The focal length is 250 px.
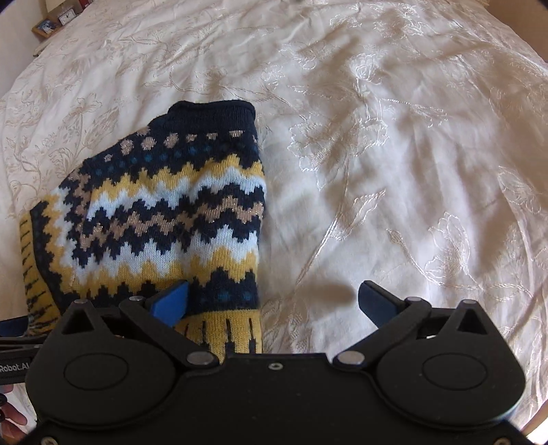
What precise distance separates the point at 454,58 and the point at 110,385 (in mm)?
424

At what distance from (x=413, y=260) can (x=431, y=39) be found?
13.97 inches

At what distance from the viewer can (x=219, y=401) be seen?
0.042m

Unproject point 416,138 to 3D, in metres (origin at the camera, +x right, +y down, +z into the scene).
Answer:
(0.128, -0.076, 0.198)

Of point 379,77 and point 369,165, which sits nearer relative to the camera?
point 369,165

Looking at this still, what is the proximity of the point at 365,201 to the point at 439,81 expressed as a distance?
202 mm

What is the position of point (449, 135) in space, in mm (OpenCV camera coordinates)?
(169, -85, 196)

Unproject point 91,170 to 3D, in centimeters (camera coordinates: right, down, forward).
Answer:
(-15.0, -4.2, 16.5)

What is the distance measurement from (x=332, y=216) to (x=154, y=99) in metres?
0.228

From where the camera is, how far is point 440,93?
21.5 centimetres

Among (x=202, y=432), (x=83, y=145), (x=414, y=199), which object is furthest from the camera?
(x=83, y=145)

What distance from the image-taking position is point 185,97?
9.15 inches

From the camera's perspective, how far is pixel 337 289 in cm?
15.5

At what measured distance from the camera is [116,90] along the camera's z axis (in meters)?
0.257

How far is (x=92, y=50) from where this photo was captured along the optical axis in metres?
0.316

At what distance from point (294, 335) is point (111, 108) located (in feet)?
1.039

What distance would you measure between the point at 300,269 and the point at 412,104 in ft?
0.662

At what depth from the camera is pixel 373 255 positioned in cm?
16.5

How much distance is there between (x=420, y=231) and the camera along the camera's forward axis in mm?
169

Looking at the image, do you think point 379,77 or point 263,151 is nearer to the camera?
point 263,151

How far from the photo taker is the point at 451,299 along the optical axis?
14.7 centimetres

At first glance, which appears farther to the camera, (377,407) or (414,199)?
(414,199)

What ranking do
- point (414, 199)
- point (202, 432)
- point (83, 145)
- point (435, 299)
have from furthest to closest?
point (83, 145) → point (414, 199) → point (435, 299) → point (202, 432)
